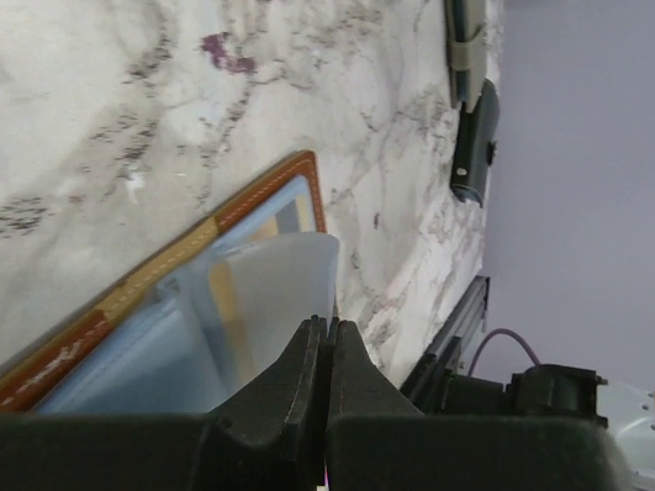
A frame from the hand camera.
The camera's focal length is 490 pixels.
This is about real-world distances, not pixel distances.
How far from the point at <527, 173> is the point at <196, 47>? Reply in plain English.

The point at <527, 173> lies at a distance from the point at <196, 47> of about 24.9 inches.

Let me know the depth of the point at <196, 47>. Reply in plain English.

The depth at the point at <196, 47> is 5.2 inches.

the point at <646, 309> or the point at <184, 132> nearer to camera
Reply in plain English.

Between the point at <184, 132> and the point at <646, 309>, the nearer to the camera turns out to be the point at <184, 132>.

